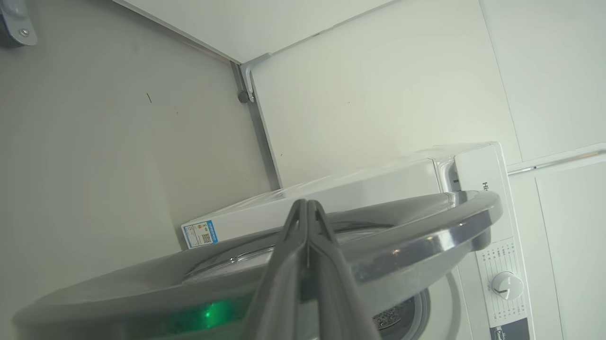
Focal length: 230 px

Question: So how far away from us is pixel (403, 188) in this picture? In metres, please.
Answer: Approx. 0.418 meters

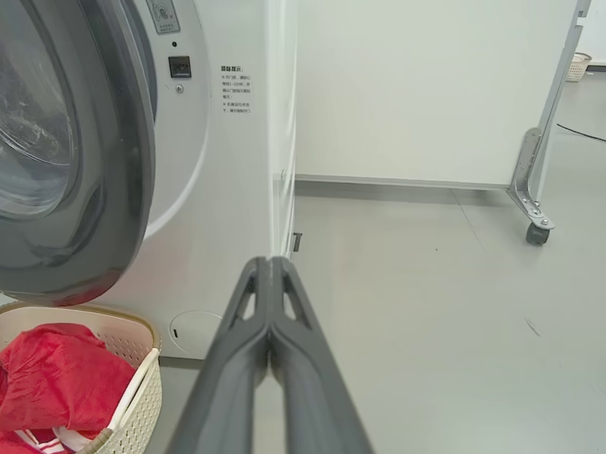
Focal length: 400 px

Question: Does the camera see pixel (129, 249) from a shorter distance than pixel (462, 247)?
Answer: Yes

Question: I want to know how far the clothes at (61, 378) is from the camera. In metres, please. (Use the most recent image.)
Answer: Approx. 0.395 meters

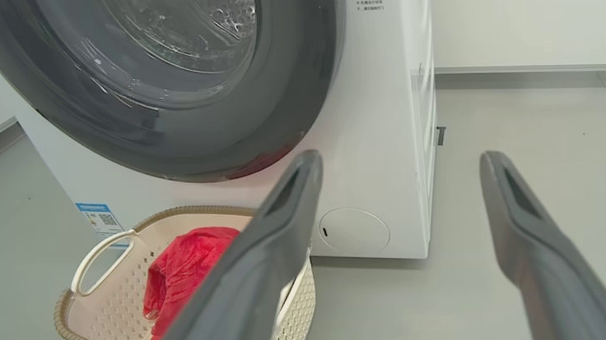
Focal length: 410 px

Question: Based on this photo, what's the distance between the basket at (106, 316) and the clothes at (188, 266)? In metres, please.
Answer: Approx. 0.194 meters

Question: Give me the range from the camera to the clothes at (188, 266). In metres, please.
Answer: Approx. 0.498 meters

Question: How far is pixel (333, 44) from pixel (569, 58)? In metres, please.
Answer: Approx. 0.826 meters

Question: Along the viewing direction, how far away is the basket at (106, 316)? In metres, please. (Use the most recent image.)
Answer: Approx. 0.606 meters

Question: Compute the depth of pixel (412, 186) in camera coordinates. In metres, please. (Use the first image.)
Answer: Approx. 0.417 meters

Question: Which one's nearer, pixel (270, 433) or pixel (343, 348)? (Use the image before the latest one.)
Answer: Pixel (270, 433)

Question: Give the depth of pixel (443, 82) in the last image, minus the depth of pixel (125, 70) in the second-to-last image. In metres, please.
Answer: 0.896 meters

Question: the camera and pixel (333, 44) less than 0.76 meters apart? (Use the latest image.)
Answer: Yes

